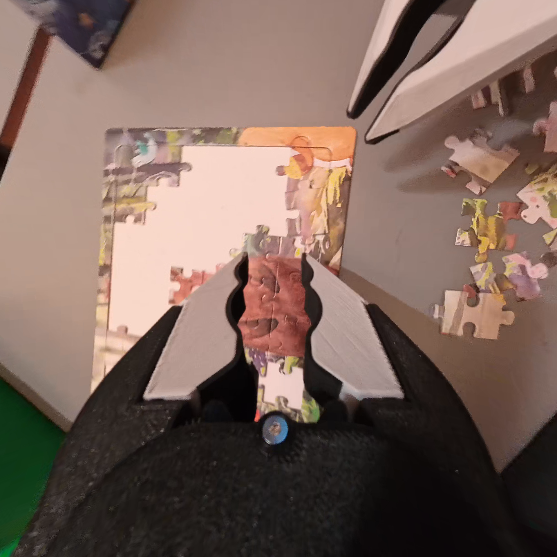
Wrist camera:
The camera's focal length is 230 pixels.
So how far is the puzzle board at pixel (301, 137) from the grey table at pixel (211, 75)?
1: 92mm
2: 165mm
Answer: 1
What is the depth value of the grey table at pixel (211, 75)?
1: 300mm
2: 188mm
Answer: 2
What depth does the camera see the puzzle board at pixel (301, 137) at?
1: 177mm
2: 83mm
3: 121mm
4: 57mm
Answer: 1
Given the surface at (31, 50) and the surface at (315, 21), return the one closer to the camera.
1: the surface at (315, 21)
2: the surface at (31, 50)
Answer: 1
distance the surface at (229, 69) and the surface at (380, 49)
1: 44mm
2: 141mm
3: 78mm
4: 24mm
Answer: 2
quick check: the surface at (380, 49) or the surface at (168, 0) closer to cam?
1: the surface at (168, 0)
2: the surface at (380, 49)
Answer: 2
